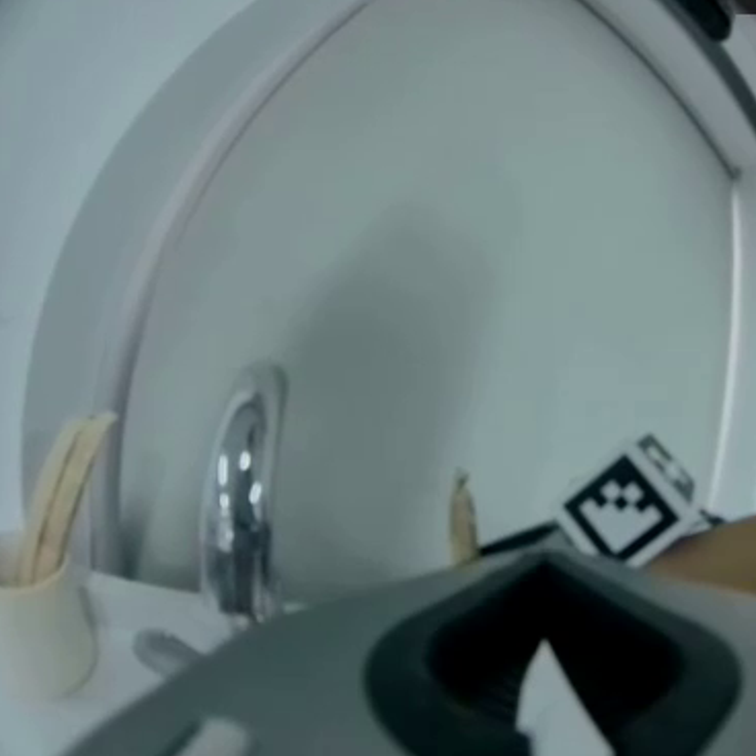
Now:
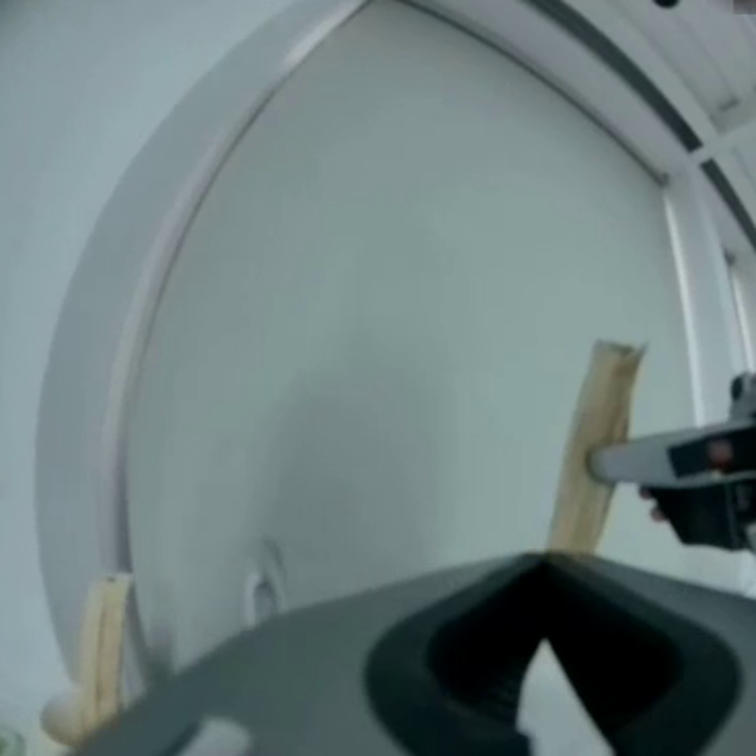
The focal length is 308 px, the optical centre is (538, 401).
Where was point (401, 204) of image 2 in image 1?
[478, 132]
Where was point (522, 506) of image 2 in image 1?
[543, 456]
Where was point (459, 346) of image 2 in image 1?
[511, 279]
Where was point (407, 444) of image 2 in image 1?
[442, 364]
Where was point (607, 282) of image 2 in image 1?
[664, 258]
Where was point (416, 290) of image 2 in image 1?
[478, 215]
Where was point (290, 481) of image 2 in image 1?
[315, 374]
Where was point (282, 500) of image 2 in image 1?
[302, 391]
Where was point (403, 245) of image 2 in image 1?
[474, 170]
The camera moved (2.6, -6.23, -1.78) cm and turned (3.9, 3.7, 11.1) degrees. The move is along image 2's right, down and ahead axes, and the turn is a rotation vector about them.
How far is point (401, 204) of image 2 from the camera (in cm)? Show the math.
Match in image 1: (478, 132)
Lens distortion: too large to triangulate
Depth by eye ≈ 50.3 cm
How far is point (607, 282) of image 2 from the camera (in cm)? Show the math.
Match in image 1: (664, 258)
Lens distortion: too large to triangulate
Depth by eye ≈ 89.3 cm
